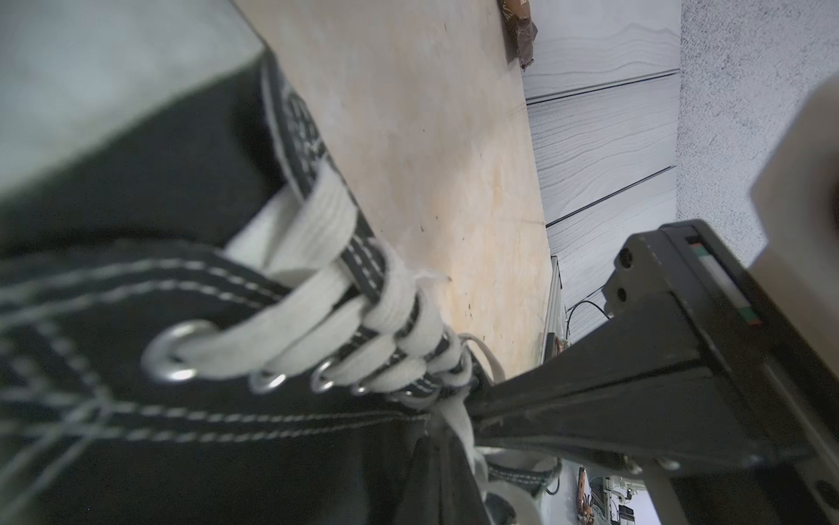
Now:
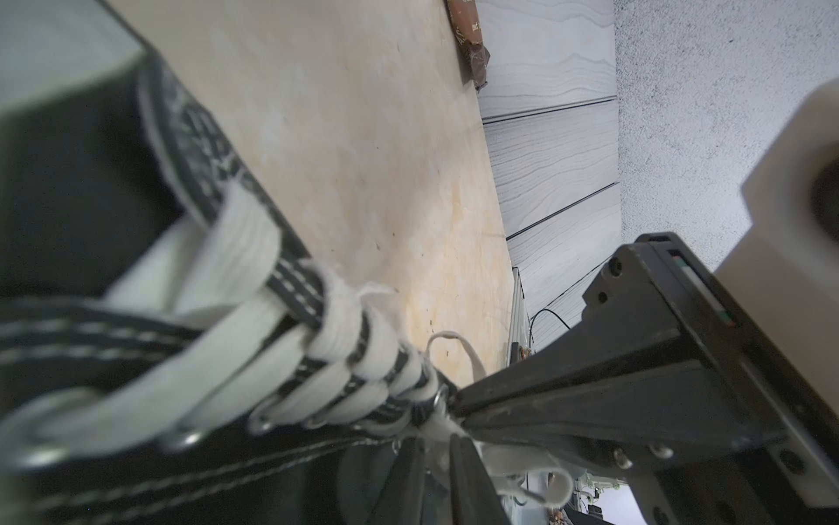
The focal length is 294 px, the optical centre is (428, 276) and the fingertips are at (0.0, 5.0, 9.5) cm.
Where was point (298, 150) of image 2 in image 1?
[353, 133]
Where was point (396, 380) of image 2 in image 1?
[434, 361]
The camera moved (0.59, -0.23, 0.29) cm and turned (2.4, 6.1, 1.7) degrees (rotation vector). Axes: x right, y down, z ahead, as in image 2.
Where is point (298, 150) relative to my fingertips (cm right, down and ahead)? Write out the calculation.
In image 1: (353, 133)
Lens distortion: small
Corrected for the turn = (353, 133) rotated by (-2.4, -6.1, -1.7) degrees = (316, 146)
Shift in x = 316 - 298 = 18 px
Pixels from centre = 316 - 428 = -112 px
Depth = (focal length · move right - pixels from centre · move ahead) / shift = (294 · 0.59 - (-112) · 0.29) / 18 = (173.46 - (-32.48)) / 18 = 205.94 / 18 = 11.4 cm
Right of the camera ≈ -5.1 cm
Down from the camera ≈ -4.6 cm
From the fingertips = (right, down, depth) - fingertips = (-5.1, -4.6, 11.4) - (0.0, 5.0, 9.5) = (-5.1, -9.6, 1.9) cm
Is that point where the fingertips would close? no
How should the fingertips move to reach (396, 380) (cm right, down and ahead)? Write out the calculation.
In image 1: (434, 361)
Lens distortion: small
Corrected for the turn = (434, 361) rotated by (-2.4, -6.1, -1.7) degrees = (405, 375)
Shift in x = 405 - 396 = 9 px, too small to triangulate
Depth ≈ 7.9 cm
Right of the camera ≈ -0.9 cm
Down from the camera ≈ 2.6 cm
From the fingertips = (right, down, depth) - fingertips = (-0.9, 2.6, 7.9) - (0.0, 5.0, 9.5) = (-0.9, -2.4, -1.6) cm
Is that point where the fingertips would close? no
